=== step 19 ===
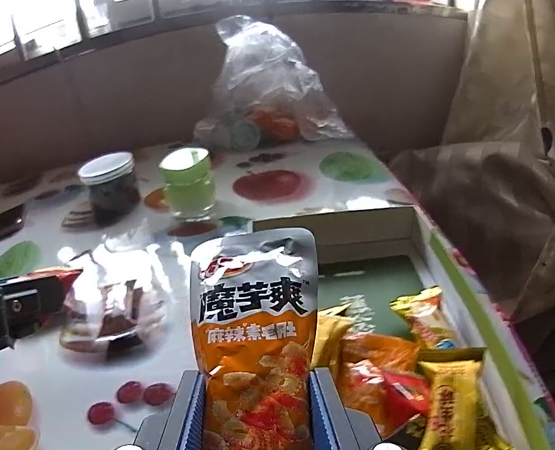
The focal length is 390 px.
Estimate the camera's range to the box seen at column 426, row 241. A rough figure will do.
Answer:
Close to 31 centimeters.
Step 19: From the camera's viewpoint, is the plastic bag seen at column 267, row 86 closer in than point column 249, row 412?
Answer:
no
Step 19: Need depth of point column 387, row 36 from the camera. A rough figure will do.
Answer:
Estimated at 64 centimeters.
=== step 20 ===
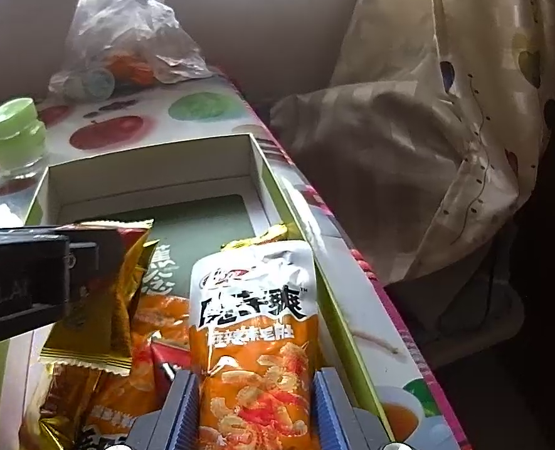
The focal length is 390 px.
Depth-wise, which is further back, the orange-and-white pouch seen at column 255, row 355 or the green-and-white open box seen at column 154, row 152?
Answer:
The green-and-white open box is deeper.
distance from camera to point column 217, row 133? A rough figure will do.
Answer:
It's roughly 36 centimeters from the lens.
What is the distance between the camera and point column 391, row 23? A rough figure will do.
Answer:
58 centimeters, roughly.
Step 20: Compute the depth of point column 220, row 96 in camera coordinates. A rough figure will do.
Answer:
The camera is 44 centimeters from point column 220, row 96.
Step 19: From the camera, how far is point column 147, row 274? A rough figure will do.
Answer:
About 34 centimeters.
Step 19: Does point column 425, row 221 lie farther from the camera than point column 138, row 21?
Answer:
no
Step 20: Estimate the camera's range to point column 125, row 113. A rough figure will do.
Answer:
42 centimeters from the camera.
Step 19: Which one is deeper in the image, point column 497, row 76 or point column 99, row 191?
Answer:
Point column 497, row 76, I'd say.
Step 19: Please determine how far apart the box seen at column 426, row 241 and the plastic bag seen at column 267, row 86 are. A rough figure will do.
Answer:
They're about 33 centimeters apart.
